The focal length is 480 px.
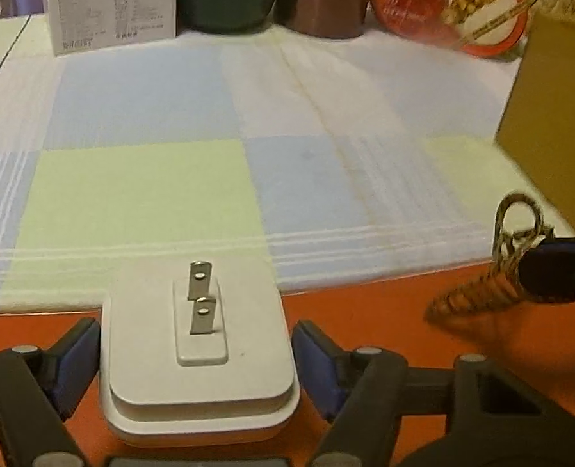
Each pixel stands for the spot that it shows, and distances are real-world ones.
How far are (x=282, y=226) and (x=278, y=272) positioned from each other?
0.036 m

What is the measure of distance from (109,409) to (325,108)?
0.320 m

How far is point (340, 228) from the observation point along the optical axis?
11.42 inches

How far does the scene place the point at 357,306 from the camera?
0.828ft

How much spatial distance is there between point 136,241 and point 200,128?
0.402 feet

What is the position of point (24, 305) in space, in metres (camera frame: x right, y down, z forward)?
(-0.131, 0.038, 0.215)

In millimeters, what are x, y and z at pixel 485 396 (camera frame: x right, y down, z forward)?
(42, 33, 90)

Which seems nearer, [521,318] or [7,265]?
[7,265]

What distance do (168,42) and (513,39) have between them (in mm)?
419

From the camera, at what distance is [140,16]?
425mm

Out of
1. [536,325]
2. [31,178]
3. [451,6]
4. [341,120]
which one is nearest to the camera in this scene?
[536,325]

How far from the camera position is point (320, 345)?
0.420 ft

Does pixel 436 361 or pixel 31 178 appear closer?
pixel 436 361

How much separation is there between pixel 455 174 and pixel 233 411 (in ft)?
0.927

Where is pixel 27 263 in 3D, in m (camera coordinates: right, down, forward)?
(-0.140, 0.017, 0.234)

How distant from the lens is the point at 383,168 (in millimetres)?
342

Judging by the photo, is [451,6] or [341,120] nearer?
[341,120]

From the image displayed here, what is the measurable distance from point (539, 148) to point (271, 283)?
29.2 cm

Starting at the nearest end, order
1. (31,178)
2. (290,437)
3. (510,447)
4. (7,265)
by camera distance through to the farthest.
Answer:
1. (510,447)
2. (290,437)
3. (7,265)
4. (31,178)

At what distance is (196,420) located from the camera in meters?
0.125

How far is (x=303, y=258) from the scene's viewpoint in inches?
10.56

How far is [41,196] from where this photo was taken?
0.889ft

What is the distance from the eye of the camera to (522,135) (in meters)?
0.360
